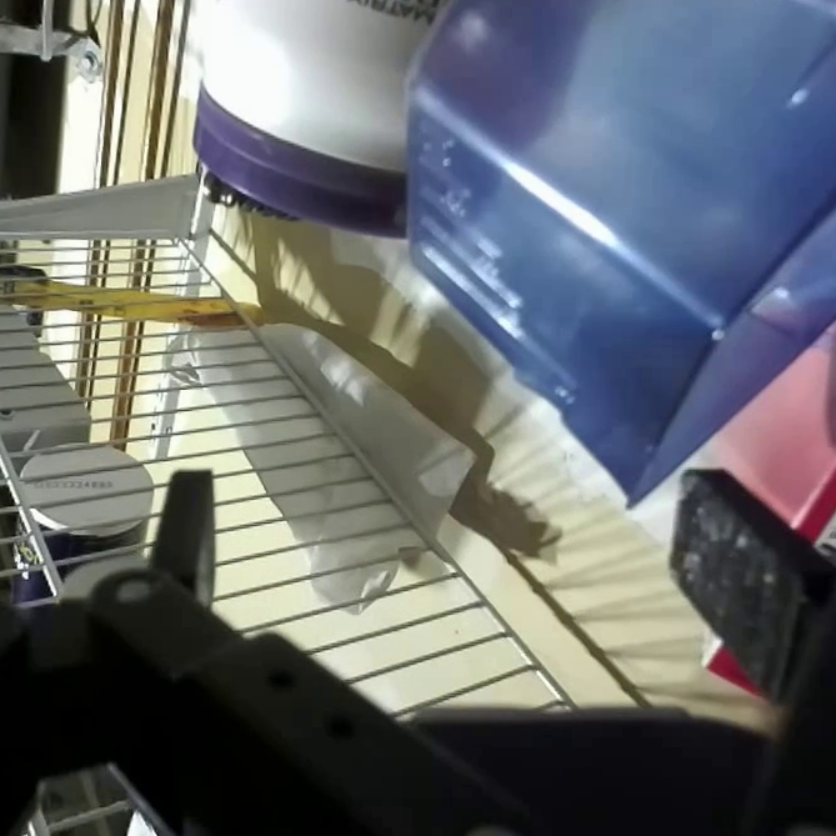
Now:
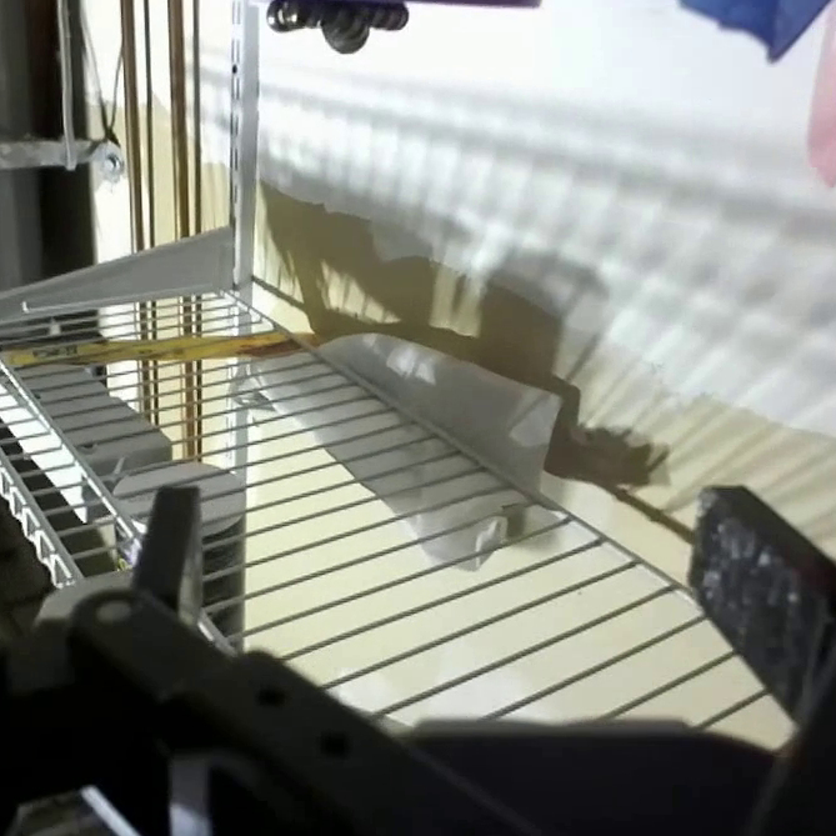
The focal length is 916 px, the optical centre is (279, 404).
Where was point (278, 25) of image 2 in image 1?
[213, 201]
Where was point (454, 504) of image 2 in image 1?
[353, 539]
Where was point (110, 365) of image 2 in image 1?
[48, 312]
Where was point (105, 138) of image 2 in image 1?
[86, 33]
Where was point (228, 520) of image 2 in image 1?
[130, 523]
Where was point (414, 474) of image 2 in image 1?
[323, 496]
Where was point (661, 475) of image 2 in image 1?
[550, 554]
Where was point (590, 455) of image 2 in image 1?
[491, 514]
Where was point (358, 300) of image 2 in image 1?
[307, 290]
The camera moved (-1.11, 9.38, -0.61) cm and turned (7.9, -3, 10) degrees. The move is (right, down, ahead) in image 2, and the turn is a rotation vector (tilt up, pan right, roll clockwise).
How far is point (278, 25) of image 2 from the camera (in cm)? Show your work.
Match in image 1: (213, 201)
Lens distortion: small
Corrected for the turn = (213, 201) rotated by (-7.9, 3, -10) degrees = (239, 340)
Disparity in y = 340 - 25 = 315 px
Pixels from centre = 340 - 404 = -64 px
Depth = (focal length · move down - pixels from centre · move ahead) / disparity = (916 · 9.38 - (-64) · (-0.61)) / 315 = (8592.08 - 39.04) / 315 = 8553.04 / 315 = 27.2 cm
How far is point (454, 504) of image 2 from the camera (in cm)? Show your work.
Match in image 1: (353, 539)
Lens distortion: small
Corrected for the turn = (353, 539) rotated by (-7.9, 3, -10) degrees = (439, 652)
Disparity in y = 652 - 504 = 148 px
Pixels from centre = 652 - 404 = 248 px
Depth = (focal length · move down - pixels from centre · move ahead) / disparity = (916 · 9.38 - 248 · (-0.61)) / 148 = (8592.08 - (-151.28)) / 148 = 8743.36 / 148 = 59.1 cm
